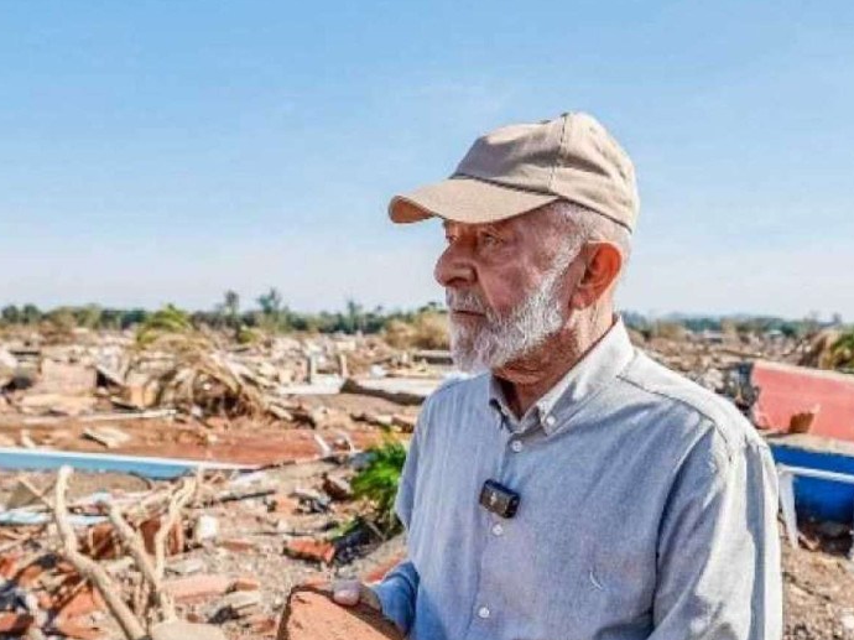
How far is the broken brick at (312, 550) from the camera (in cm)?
571.9
